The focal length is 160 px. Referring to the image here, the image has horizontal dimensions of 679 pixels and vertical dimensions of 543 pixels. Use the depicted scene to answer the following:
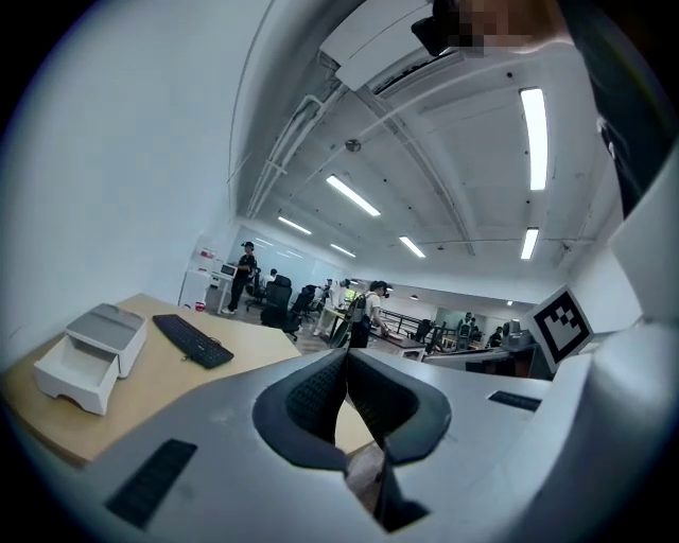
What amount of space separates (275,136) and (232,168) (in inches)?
46.88

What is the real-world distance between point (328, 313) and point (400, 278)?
2.741 metres

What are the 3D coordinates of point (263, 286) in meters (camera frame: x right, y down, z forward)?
(-2.193, 0.432, 4.221)

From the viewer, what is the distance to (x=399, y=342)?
197.3cm

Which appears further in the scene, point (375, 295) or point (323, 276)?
point (323, 276)

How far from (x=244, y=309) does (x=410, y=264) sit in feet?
16.530

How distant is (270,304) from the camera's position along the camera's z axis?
7.095 feet

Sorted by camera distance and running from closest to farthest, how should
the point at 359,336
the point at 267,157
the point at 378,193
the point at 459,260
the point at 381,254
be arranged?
the point at 359,336 → the point at 267,157 → the point at 378,193 → the point at 459,260 → the point at 381,254

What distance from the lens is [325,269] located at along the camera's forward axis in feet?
18.261

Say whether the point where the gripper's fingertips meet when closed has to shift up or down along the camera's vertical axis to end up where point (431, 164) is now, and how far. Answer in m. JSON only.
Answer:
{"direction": "up", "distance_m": 1.599}

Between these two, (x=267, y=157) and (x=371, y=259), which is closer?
(x=267, y=157)

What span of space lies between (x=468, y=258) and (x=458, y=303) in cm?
146.0

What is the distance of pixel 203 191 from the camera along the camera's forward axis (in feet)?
3.610

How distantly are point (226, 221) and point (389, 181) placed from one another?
11.998 ft

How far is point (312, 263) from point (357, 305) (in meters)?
3.603

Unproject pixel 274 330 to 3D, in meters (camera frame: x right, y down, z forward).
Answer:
(-0.484, 0.421, 1.059)

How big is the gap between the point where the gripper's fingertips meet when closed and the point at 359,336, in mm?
2005

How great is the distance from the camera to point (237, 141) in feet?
3.962

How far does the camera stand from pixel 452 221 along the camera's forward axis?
9.972 ft

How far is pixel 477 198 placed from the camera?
228.5 centimetres

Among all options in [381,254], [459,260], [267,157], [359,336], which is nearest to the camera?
[359,336]

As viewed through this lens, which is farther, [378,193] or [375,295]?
[378,193]

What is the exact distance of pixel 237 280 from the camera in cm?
307.5

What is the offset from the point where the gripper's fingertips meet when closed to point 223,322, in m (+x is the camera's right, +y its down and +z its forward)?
(-0.723, 0.258, 0.707)

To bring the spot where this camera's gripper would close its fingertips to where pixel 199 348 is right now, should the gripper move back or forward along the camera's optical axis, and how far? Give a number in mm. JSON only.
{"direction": "forward", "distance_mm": 343}

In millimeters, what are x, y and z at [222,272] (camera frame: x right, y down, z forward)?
(-2316, 11, 2691)

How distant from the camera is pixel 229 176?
1688 millimetres
